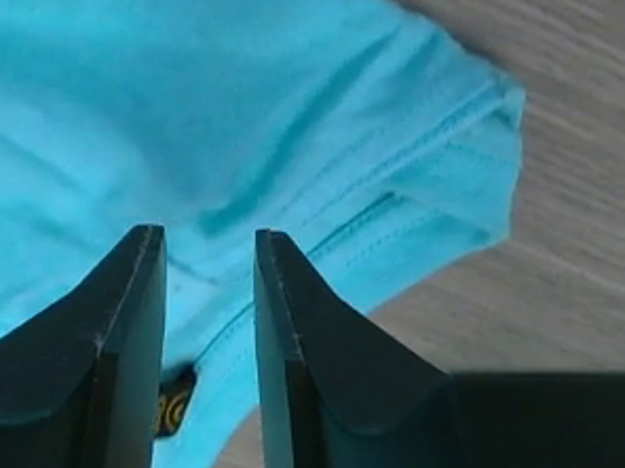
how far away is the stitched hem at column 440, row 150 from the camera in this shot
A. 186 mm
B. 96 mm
A.
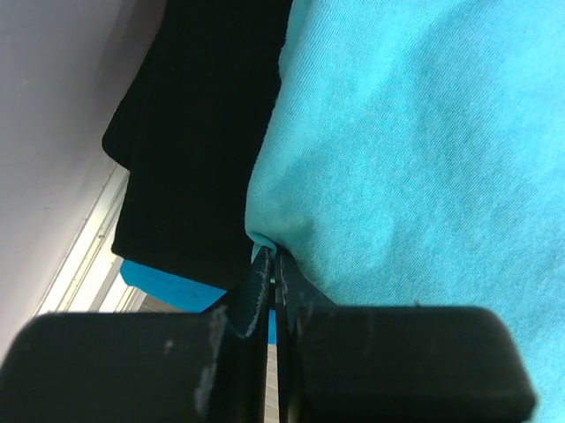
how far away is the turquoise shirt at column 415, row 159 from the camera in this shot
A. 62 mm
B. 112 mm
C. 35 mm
B.
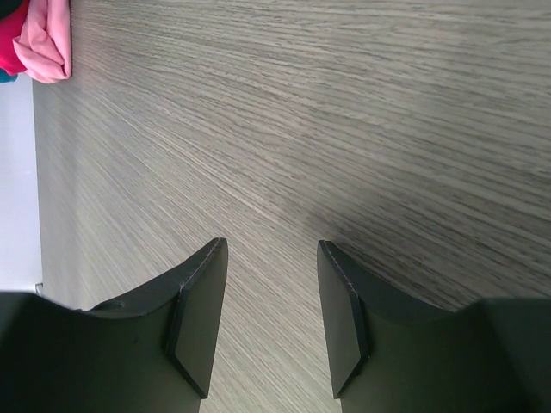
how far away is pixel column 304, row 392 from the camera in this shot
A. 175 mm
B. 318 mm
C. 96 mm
A.
